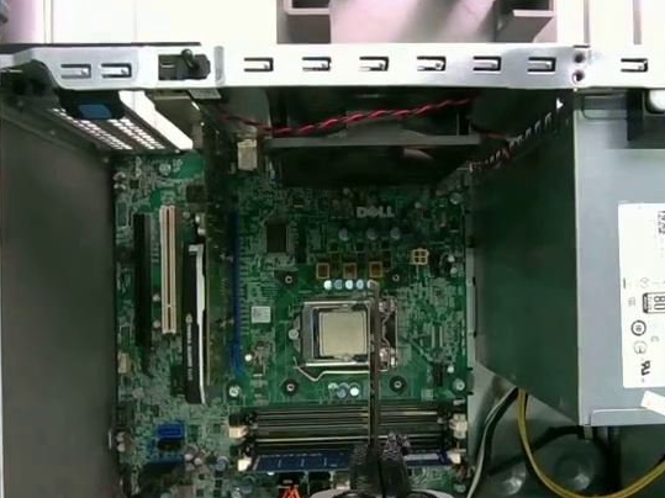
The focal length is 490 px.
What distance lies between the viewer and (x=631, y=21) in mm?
363

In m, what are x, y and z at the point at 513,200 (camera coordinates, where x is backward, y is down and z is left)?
(-0.275, -0.027, -0.102)

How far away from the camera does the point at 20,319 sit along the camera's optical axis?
24.3 cm

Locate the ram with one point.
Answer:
[373,355]

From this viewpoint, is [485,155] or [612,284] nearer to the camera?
[612,284]

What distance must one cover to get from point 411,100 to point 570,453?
0.296 metres

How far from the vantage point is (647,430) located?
0.302 m

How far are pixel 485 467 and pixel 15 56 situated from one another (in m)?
0.353

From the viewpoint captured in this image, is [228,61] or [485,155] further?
[485,155]

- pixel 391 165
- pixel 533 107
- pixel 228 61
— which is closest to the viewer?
pixel 228 61

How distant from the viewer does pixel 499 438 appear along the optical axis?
34.8cm

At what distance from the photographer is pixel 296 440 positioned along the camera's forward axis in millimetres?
333

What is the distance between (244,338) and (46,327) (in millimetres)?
123

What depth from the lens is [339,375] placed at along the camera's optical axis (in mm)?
340

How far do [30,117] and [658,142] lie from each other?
29.8 centimetres

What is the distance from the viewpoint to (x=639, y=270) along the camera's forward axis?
0.663 feet

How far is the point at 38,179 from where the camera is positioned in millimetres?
265

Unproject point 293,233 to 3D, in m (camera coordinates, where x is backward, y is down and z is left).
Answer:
(-0.346, -0.011, 0.027)
